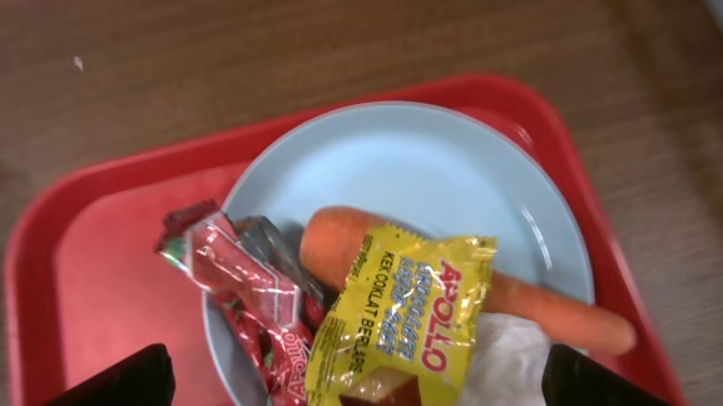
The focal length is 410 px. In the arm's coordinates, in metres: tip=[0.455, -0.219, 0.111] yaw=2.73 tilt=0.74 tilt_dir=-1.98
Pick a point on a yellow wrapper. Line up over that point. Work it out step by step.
Yellow wrapper: pixel (395, 335)
Going straight down, the gripper lands at: (358, 358)
Offset right in the image: about 0.013 m
Offset up in the image: about 0.008 m
Image right, in the arm's axes = (cos(yaw), sin(yaw)) = (cos(2.73), sin(2.73)) = (-0.916, 0.400)
Image up, in the arm's axes = (-sin(yaw), cos(yaw)) = (-0.400, -0.916)
Move = offset right * image right + offset up * image up = 0.013 * (-0.916, 0.400) + 0.008 * (-0.400, -0.916) = (-0.015, -0.002) m
Target = tip + move = (0.455, -0.219) + (-0.015, -0.002) = (0.440, -0.221) m
Length of the move = sqrt((-0.015)^2 + (-0.002)^2) = 0.015 m
Lined up before the move (within 0.02 m)? 0.015 < 0.02, so yes
